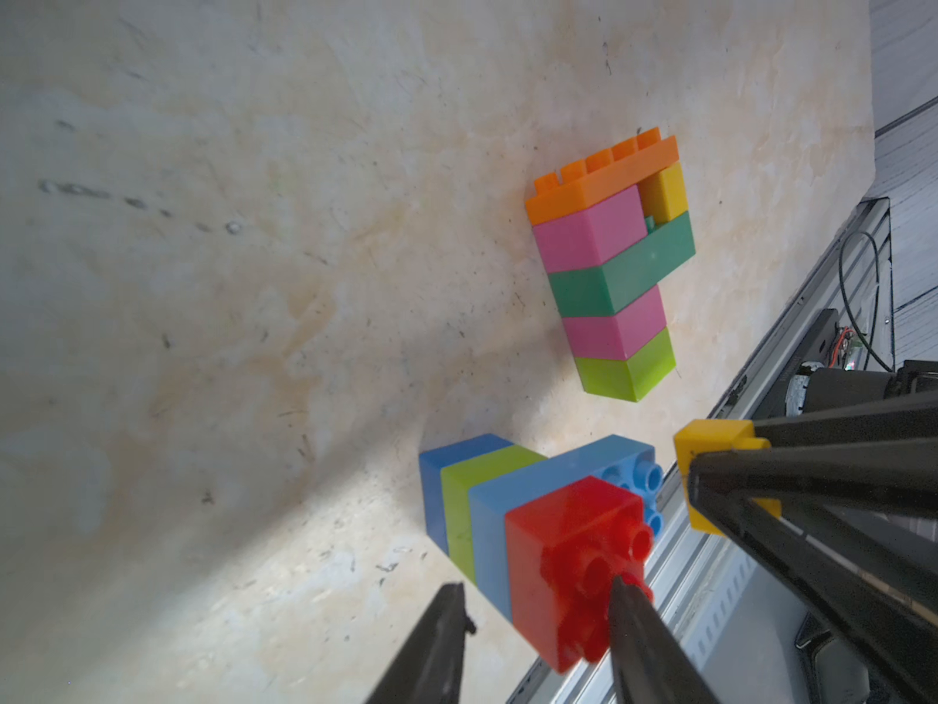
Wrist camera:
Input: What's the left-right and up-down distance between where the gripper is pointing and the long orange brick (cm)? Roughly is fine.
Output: Right: 3 cm, up: 9 cm
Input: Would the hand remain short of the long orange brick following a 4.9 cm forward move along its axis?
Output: Yes
